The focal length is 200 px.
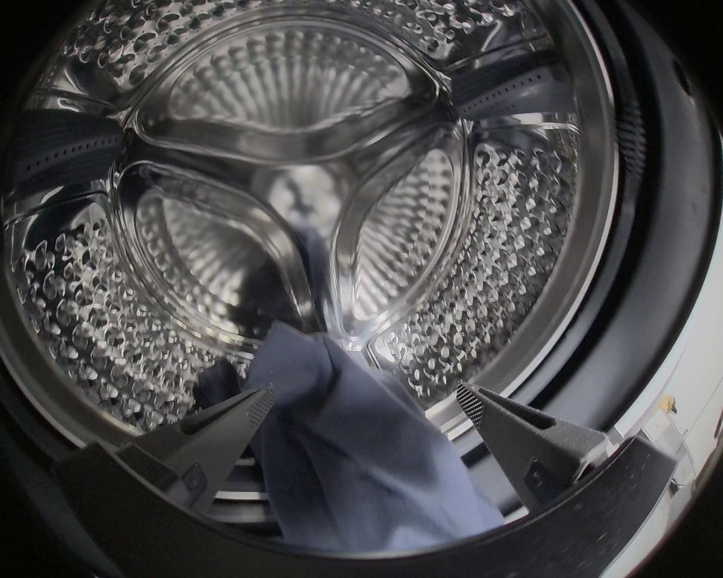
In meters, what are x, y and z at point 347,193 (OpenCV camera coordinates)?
(-0.015, -0.106, 0.207)

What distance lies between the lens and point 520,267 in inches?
7.97

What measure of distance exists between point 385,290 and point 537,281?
0.227 meters

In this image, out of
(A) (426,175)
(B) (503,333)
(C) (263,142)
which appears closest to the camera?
(C) (263,142)

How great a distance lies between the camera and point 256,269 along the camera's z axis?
0.743ft

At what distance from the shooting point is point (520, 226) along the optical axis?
0.198m

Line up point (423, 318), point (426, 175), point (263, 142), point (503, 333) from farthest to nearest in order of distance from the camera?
point (423, 318)
point (426, 175)
point (503, 333)
point (263, 142)

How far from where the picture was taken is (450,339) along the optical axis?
0.265 m

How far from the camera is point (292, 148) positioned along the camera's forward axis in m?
0.166

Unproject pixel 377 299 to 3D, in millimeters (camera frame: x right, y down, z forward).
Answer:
(27, 20, 333)

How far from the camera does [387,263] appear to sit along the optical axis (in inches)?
11.94

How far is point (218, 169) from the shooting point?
0.154 meters

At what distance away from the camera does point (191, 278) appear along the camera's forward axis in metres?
0.210

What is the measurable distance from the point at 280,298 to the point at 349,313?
107 mm

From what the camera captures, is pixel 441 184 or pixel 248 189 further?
pixel 441 184

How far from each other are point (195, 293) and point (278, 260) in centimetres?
13.9

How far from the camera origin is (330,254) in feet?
0.769

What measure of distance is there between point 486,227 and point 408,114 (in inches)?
7.45

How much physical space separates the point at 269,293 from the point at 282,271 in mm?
43

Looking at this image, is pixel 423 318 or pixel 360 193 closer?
pixel 360 193

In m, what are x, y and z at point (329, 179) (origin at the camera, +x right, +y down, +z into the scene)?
(-0.034, -0.118, 0.194)

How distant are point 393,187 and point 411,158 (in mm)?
49

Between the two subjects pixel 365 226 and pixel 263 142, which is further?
pixel 365 226
